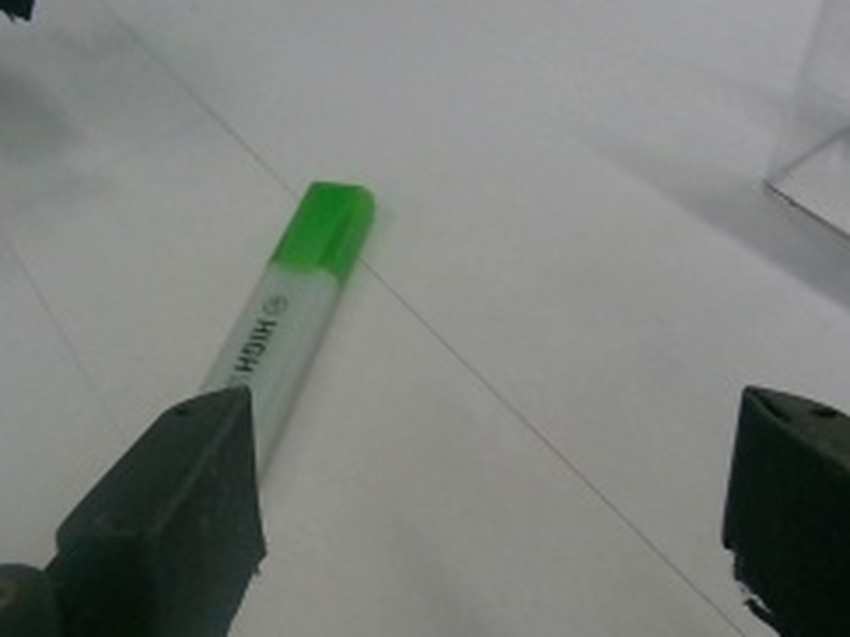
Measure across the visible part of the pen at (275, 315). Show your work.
True size ≈ 2.4 cm
Opposite edges: (248, 304), (322, 336)
Size in the image = sqrt((322 - 248)^2 + (336 - 304)^2) = 81 px
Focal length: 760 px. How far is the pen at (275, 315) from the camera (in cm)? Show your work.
Distance from the camera = focal length * true size / size in the image = 760 * 2.4 / 81 = 22.5 cm
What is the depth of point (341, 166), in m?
0.280
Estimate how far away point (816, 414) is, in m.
0.091
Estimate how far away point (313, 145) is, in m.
0.289
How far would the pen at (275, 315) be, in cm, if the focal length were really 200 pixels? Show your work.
Distance from the camera = focal length * true size / size in the image = 200 * 2.4 / 81 = 5.9 cm
